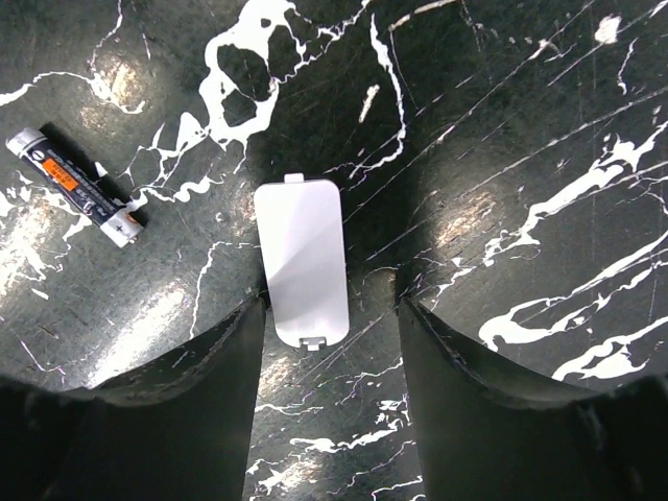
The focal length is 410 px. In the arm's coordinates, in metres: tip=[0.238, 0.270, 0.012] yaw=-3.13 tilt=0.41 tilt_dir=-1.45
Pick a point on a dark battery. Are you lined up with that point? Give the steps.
Dark battery: pixel (28, 145)
Spot straight below the gripper: (333, 308)
Offset right in the image: about -0.087 m
Offset up in the image: about 0.061 m
Image right, in the arm's axes = (cos(yaw), sin(yaw)) = (cos(-3.13), sin(-3.13)) = (-1.000, -0.012)
Image up, in the arm's axes = (-sin(yaw), cos(yaw)) = (0.012, -1.000)
Move = offset right * image right + offset up * image up = -0.087 * (-1.000, -0.012) + 0.061 * (0.012, -1.000) = (0.088, -0.060) m
New position = tip + move = (0.238, 0.270) + (0.088, -0.060) = (0.326, 0.210) m
Distance to move = sqrt(0.088^2 + (-0.060)^2) = 0.107 m
Lined up (within 0.02 m)? 0.107 >= 0.02, so no
